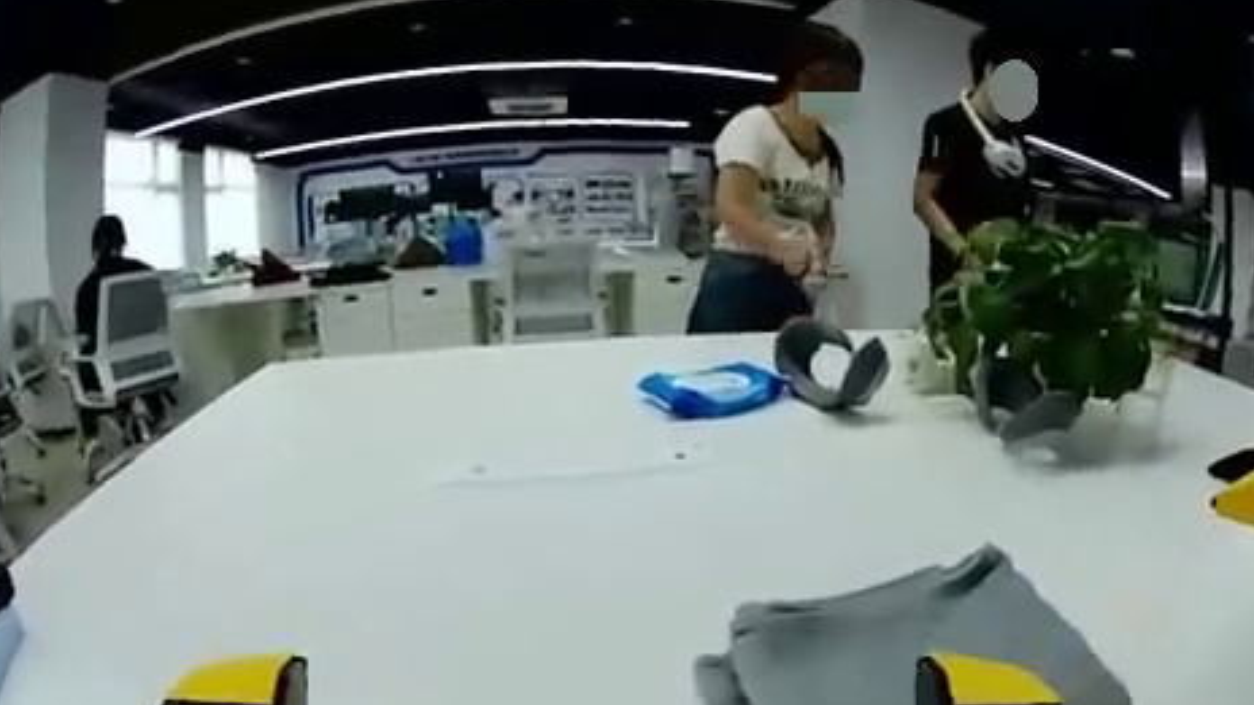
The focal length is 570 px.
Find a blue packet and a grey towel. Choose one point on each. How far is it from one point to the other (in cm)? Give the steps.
Blue packet: pixel (736, 387), depth ≈ 73.5 cm
Grey towel: pixel (806, 690), depth ≈ 23.8 cm
Gap across the image ≈ 16.6 cm
Depth gap = 73.5 - 23.8 = 49.7 cm
Straight-line distance = sqrt(gap across the image^2 + depth gap^2) = sqrt(16.6^2 + 49.7^2) = 52.4 cm
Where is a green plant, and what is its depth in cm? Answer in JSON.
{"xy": [1060, 301], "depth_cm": 55.2}
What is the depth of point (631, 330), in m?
2.881
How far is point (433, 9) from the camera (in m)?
3.508
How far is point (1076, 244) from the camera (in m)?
0.561
